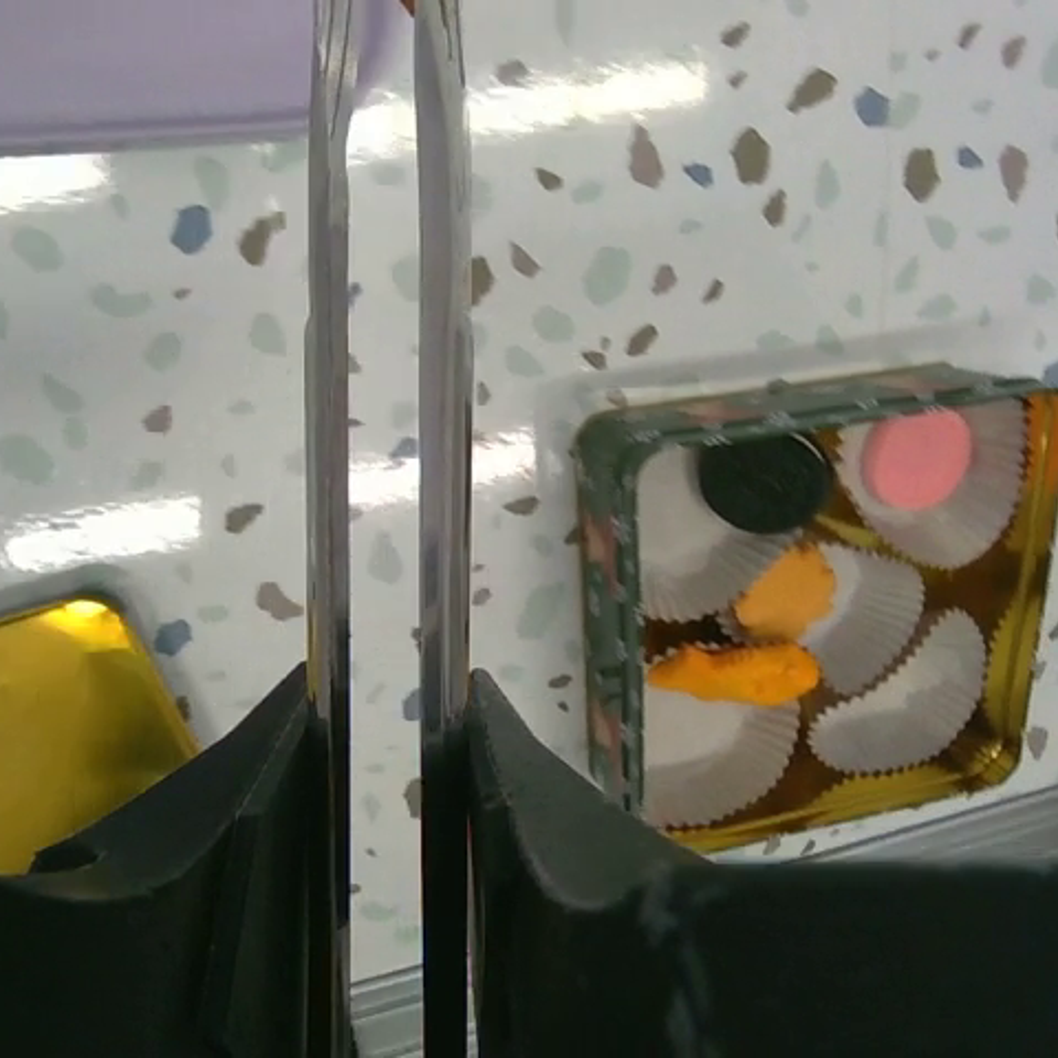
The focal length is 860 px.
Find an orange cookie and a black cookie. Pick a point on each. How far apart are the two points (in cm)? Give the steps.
Orange cookie: at (792, 596), depth ≈ 34.5 cm
Black cookie: at (768, 483), depth ≈ 31.4 cm
Difference in the image plane ≈ 4.9 cm
Depth difference = 34.5 - 31.4 = 3.1 cm
Distance = sqrt(difference in the image plane^2 + depth difference^2) = sqrt(4.9^2 + 3.1^2) = 5.8 cm
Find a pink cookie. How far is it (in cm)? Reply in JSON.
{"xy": [915, 452], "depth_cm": 34.4}
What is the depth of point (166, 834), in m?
0.08
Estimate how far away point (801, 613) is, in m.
0.35
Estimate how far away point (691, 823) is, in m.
0.35
